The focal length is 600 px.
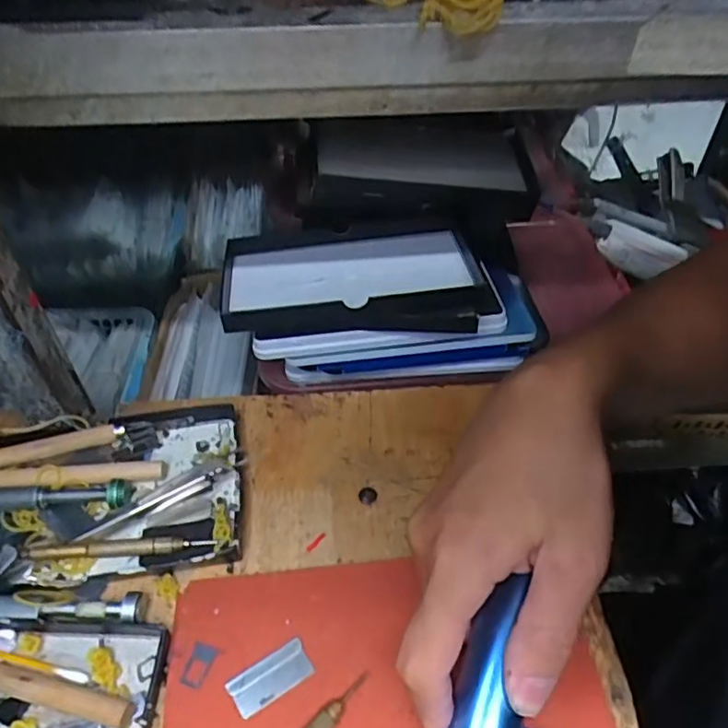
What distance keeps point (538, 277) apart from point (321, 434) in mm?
311

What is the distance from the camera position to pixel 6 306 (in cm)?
30.8

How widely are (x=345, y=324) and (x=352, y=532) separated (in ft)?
0.448

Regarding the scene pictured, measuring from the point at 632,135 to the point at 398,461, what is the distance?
1.173ft

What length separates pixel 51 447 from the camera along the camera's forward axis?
362 mm

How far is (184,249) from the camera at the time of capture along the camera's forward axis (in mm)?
645

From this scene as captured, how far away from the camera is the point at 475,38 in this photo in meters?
0.243

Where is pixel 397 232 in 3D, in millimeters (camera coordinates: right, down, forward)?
(26, -100, 462)

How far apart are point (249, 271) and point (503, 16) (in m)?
0.254

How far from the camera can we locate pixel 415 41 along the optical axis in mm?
248

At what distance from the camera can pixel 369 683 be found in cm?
28.5

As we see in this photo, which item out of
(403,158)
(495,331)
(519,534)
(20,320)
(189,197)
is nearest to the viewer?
(519,534)

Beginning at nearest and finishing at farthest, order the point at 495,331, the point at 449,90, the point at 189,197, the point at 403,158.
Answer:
the point at 449,90, the point at 495,331, the point at 403,158, the point at 189,197

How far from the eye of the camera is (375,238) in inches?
18.17

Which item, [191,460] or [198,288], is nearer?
[191,460]

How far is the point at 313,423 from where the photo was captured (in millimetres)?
396

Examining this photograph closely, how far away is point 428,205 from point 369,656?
1.016 feet

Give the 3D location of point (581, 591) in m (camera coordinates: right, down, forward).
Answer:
(0.083, 0.086, 0.230)

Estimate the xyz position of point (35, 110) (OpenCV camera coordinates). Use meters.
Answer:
(-0.146, -0.113, 0.268)

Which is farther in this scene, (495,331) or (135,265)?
(135,265)

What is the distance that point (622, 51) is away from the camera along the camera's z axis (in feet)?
0.843

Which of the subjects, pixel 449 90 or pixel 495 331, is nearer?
pixel 449 90

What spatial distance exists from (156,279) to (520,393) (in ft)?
1.526
